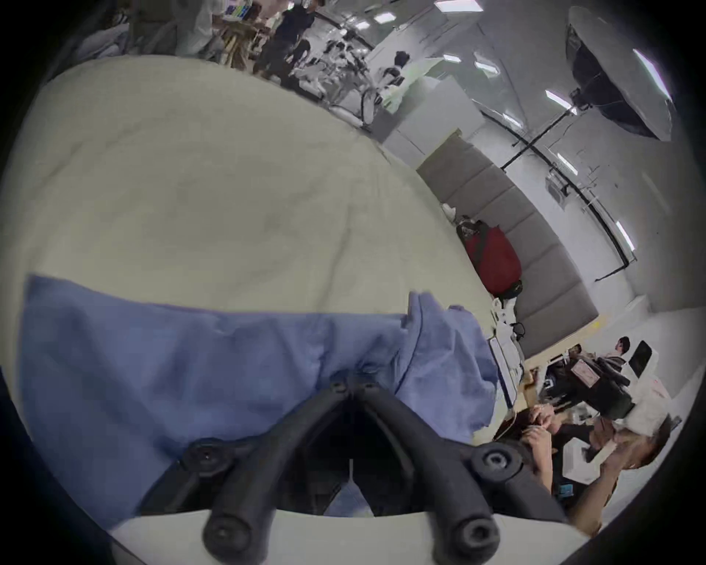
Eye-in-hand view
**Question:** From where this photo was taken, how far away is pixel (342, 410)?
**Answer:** 8.3 centimetres

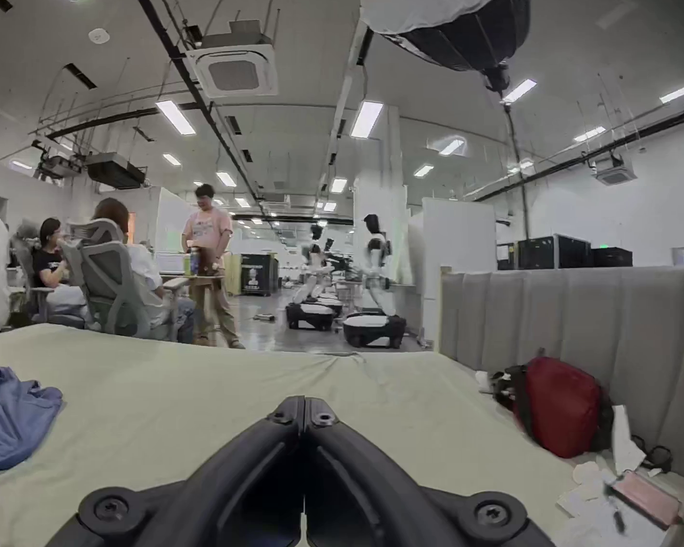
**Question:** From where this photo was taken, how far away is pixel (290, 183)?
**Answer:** 795.1 centimetres

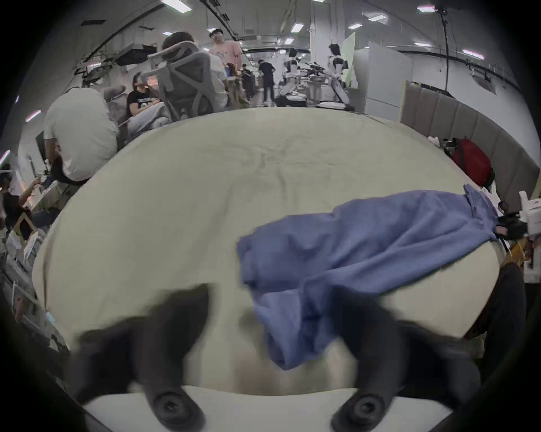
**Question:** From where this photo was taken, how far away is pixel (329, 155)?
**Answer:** 31.5 centimetres

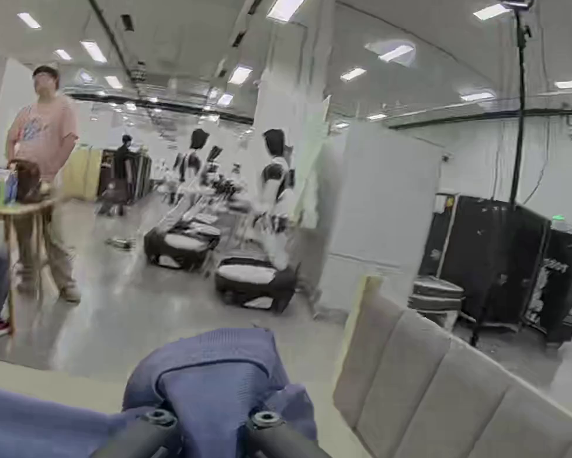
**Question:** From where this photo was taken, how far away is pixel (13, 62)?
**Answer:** 426.0 centimetres

